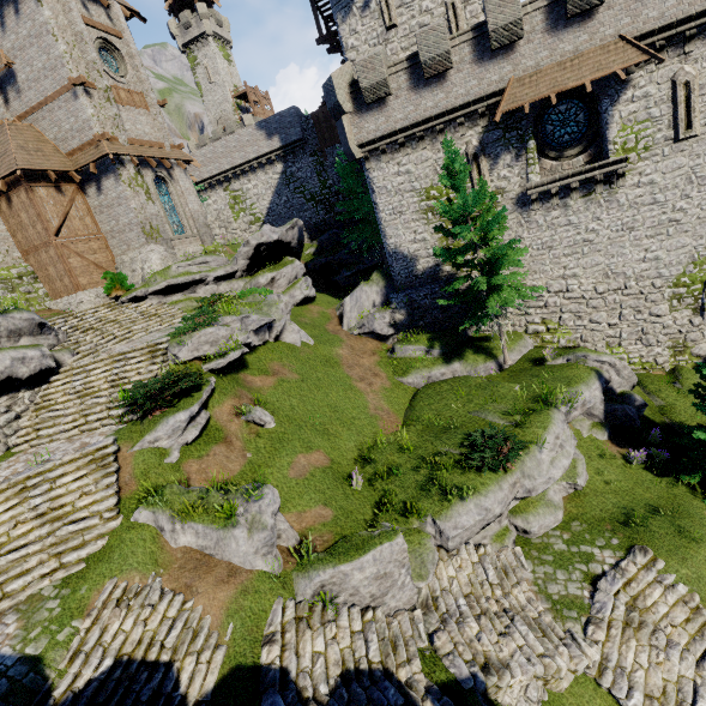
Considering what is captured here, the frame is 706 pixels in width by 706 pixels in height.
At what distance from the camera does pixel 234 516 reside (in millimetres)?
10303

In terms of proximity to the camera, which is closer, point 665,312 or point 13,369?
point 13,369

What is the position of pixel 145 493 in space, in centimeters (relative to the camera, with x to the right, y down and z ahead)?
(-579, 391, 1093)

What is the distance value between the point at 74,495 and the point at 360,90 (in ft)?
67.2

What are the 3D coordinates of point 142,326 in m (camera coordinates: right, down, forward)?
(-10.88, -1.39, 19.94)

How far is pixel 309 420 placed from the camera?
1565cm

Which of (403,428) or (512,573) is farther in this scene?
(403,428)

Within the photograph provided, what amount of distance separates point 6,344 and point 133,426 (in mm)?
6650

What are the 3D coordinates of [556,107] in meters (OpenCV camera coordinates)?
(9.64, -11.63, 17.67)

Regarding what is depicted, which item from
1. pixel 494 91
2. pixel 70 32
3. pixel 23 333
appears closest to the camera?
pixel 23 333

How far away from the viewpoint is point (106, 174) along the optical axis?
21.9m

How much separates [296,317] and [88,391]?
12444 millimetres

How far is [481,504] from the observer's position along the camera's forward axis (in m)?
12.4

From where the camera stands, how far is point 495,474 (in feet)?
42.7

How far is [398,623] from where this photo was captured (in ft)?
33.1

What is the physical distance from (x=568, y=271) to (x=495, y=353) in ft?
18.7

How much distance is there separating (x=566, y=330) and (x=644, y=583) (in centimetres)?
1210

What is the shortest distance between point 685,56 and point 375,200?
46.4ft

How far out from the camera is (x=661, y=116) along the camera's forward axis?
16.1 metres

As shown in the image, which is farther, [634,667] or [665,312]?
[665,312]

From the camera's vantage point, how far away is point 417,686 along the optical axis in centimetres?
856

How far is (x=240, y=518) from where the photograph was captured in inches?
409

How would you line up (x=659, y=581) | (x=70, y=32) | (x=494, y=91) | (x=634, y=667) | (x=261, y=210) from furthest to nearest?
(x=261, y=210)
(x=70, y=32)
(x=494, y=91)
(x=659, y=581)
(x=634, y=667)
